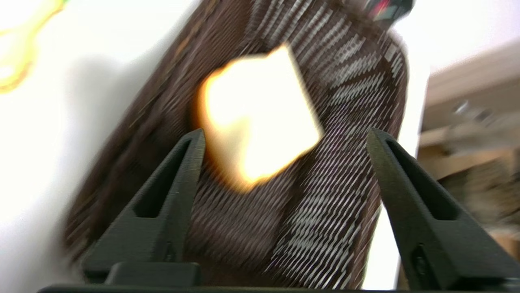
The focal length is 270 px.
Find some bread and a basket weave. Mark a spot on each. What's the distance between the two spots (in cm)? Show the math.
Bread: at (256, 118), depth ≈ 24.1 cm
Basket weave: at (333, 195), depth ≈ 26.4 cm
Gap in the image plane ≈ 10.6 cm
Depth gap = 26.4 - 24.1 = 2.3 cm
Distance = √(gap in the image plane² + depth gap²) = √(10.6² + 2.3²) = 10.8 cm
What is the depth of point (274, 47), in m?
0.33
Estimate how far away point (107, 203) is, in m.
0.15
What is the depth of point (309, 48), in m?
0.32
